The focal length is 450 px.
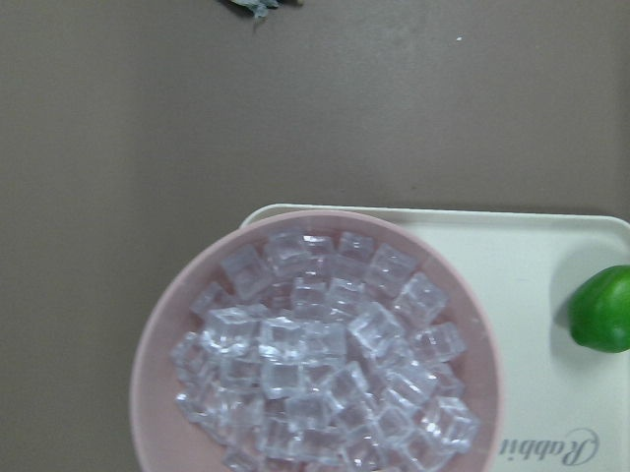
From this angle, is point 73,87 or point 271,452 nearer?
point 271,452

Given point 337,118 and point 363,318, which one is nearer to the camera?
point 363,318

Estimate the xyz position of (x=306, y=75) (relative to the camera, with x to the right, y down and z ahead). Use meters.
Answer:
(-0.008, -0.125, 0.356)

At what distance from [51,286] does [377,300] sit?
0.810ft

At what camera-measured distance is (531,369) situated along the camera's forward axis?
34.3 cm

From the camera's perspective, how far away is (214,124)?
0.353 metres

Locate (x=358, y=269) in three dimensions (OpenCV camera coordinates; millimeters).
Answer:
(26, 22, 282)

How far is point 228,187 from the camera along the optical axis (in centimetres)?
35.1

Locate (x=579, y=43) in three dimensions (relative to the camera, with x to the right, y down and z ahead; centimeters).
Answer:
(20.8, -15.1, 35.9)

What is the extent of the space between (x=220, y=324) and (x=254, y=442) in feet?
0.276

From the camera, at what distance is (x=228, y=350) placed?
0.271 m

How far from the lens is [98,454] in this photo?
0.339 meters

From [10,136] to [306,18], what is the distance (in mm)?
248

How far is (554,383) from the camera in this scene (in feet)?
1.124

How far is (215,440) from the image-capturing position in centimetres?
28.6

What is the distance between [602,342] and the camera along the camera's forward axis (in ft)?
1.002

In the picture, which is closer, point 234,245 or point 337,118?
point 234,245

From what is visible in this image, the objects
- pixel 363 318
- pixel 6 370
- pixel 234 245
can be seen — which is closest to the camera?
pixel 234 245

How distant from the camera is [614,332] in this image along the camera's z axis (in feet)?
0.979

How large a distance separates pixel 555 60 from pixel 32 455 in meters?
0.503

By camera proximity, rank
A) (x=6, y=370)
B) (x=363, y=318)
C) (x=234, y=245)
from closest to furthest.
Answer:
(x=234, y=245), (x=363, y=318), (x=6, y=370)

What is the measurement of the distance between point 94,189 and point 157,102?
0.083 meters

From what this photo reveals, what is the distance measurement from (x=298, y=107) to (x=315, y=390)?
0.210 m
